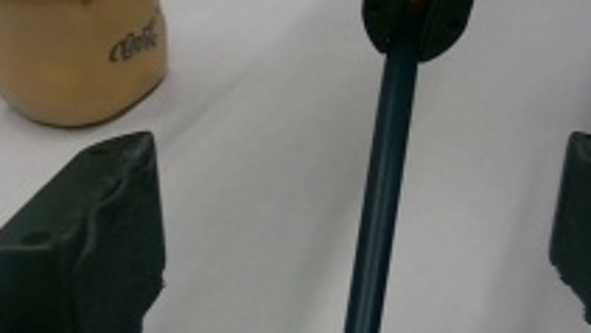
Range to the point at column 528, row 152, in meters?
approx. 0.27 m
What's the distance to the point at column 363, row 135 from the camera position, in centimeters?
approx. 28 cm
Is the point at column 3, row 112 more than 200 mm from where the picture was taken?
yes
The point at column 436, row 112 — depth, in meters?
approx. 0.30 m
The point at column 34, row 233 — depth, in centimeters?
approx. 7 cm
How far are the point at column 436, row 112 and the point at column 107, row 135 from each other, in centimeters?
approx. 16 cm
